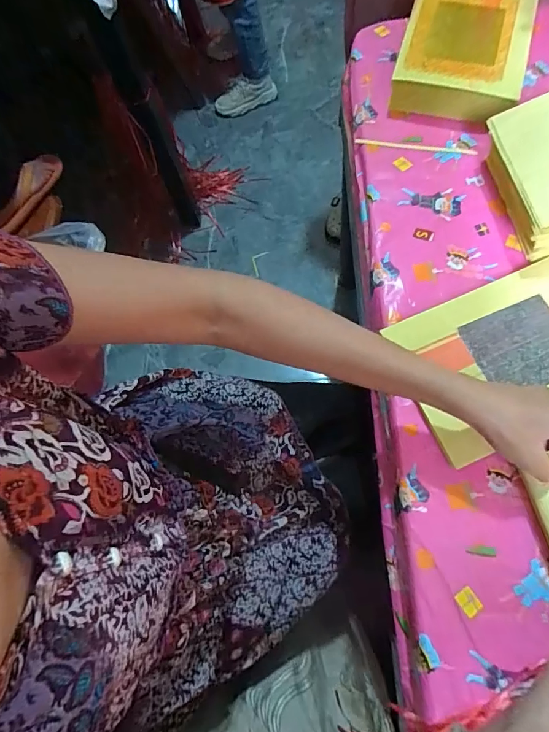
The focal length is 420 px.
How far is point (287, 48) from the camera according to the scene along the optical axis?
1.616 metres

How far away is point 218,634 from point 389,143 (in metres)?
0.627

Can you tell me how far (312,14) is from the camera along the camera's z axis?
1.631m

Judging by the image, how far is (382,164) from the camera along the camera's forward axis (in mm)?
538

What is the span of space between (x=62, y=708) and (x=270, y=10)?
2.190m

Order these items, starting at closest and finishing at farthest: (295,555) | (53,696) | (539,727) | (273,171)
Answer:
(53,696)
(539,727)
(295,555)
(273,171)

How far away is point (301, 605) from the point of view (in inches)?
21.32

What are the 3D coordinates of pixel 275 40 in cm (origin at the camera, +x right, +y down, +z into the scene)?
(0.2, -134.9, 163.5)

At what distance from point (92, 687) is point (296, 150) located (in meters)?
1.597

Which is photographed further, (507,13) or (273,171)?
(273,171)

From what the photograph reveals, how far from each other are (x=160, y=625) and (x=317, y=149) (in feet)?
4.984

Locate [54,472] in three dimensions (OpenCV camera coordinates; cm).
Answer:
(-12.4, 5.9, 23.7)

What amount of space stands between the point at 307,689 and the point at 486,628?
13.73 inches

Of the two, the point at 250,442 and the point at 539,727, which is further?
the point at 250,442

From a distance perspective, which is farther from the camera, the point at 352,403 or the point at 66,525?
the point at 352,403

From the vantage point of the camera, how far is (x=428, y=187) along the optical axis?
51.7 centimetres

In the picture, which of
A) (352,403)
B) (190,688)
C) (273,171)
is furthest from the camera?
(273,171)

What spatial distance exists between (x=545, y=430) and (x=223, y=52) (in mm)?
1906

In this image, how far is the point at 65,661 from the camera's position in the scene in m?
0.223

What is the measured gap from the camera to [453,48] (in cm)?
53.6

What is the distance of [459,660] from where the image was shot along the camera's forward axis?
1.264ft

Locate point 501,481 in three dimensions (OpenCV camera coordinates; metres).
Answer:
(0.225, 0.112, 0.424)

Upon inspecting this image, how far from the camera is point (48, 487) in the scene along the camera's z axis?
0.767 feet
